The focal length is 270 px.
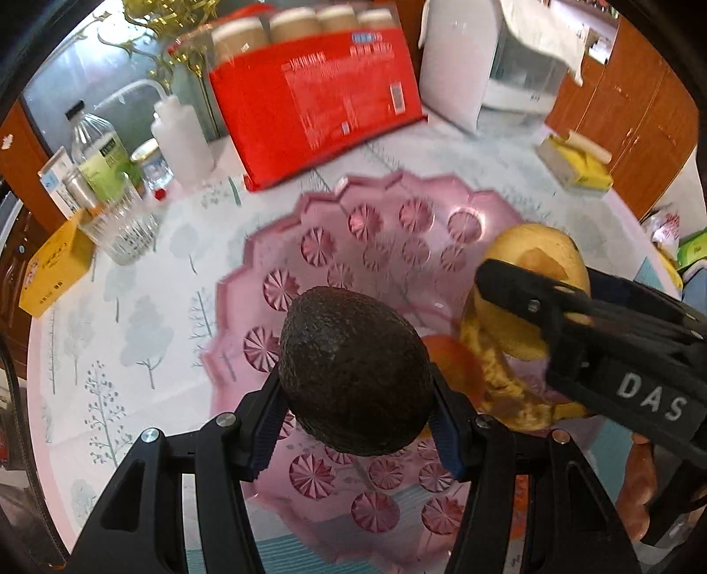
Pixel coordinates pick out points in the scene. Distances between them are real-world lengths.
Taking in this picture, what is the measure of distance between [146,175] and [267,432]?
405 mm

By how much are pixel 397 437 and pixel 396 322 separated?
1.58 inches

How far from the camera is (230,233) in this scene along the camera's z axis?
0.261 m

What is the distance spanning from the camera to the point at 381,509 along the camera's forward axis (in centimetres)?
12.2

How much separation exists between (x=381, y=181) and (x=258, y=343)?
0.150 meters

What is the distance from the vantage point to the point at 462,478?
0.061 m

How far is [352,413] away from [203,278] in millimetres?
223

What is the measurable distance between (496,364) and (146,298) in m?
0.324

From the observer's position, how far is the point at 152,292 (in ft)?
0.754

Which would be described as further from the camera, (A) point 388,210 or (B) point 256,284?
(A) point 388,210

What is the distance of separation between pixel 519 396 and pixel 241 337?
182 millimetres

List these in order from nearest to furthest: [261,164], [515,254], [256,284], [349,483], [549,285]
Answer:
[549,285], [515,254], [349,483], [256,284], [261,164]

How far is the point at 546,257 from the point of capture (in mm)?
102

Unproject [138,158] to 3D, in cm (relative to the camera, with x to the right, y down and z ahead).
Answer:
(-29.4, -19.5, 25.0)

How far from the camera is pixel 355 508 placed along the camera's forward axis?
0.120m

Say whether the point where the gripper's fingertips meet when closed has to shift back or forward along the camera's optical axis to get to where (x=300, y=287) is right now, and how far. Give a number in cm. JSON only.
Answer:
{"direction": "forward", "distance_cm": 6.2}

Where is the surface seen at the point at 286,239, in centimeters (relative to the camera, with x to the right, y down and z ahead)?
(-4.6, -4.2, 18.5)

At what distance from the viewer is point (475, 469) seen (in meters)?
0.060

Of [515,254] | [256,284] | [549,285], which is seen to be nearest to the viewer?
[549,285]

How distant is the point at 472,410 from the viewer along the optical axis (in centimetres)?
8.2

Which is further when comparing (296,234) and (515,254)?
(296,234)

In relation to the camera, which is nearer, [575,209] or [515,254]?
[515,254]

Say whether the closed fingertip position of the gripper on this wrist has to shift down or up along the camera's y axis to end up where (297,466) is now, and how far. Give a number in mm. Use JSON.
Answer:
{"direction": "down", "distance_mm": 59}

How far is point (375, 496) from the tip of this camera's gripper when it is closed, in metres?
0.084

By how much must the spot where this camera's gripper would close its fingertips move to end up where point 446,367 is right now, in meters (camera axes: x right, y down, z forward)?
(0.053, 0.003, 0.011)

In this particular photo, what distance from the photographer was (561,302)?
0.227 ft

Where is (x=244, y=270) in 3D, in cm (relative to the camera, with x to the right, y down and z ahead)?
(-6.9, -1.9, 16.6)
